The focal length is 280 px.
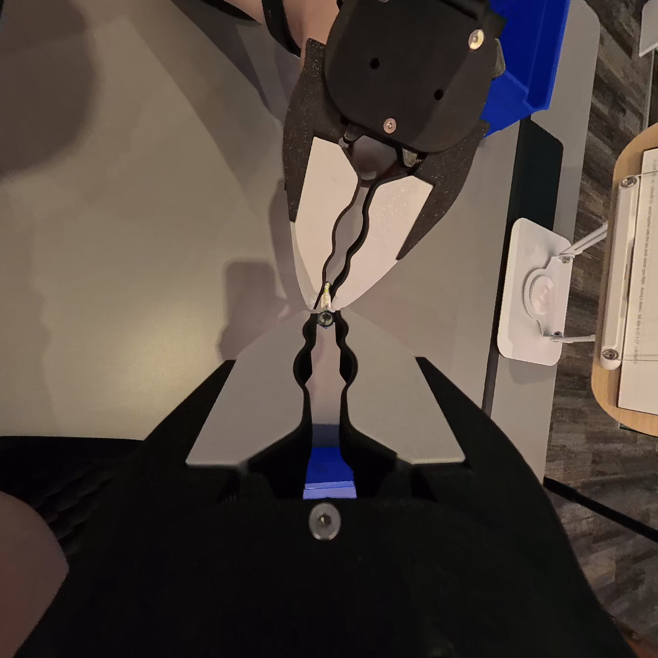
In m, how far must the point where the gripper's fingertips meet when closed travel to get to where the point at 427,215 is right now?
0.075

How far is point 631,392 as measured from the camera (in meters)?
0.292

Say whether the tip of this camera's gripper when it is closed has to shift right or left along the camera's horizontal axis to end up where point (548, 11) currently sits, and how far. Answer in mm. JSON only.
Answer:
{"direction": "right", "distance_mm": 263}

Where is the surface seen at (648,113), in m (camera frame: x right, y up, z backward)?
(2.525, 1.697, -2.179)

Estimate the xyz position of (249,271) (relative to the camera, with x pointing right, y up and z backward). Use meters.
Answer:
(-0.082, 0.059, -0.284)

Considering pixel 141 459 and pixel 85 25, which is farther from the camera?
pixel 85 25

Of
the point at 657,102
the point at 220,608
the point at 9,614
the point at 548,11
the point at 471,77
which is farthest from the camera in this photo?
the point at 657,102

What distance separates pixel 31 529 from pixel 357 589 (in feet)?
0.845

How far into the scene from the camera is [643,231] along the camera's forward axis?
29.8 centimetres

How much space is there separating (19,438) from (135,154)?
0.250 metres

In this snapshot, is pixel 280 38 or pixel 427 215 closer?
pixel 427 215

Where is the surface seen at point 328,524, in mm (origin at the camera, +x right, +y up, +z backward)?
(0, -37, -53)

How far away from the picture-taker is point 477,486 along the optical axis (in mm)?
59

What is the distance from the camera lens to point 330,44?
112 mm

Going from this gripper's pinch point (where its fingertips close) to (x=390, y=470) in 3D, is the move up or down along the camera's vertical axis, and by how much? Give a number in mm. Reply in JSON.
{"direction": "down", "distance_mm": 40}

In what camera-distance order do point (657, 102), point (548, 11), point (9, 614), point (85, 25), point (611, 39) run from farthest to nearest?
point (657, 102) > point (611, 39) > point (548, 11) > point (85, 25) > point (9, 614)

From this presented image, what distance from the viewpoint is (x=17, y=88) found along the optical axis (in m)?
0.212

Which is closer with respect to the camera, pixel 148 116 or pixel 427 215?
pixel 427 215

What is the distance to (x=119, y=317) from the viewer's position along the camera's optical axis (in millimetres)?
241

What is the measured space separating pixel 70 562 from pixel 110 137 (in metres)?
0.346

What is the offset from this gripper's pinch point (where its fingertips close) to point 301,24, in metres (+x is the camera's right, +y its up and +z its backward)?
(-0.016, 0.181, -0.025)

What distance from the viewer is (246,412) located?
76 millimetres

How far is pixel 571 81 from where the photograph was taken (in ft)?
1.611

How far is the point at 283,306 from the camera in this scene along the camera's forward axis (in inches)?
11.75

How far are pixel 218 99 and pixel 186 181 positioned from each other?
89 millimetres
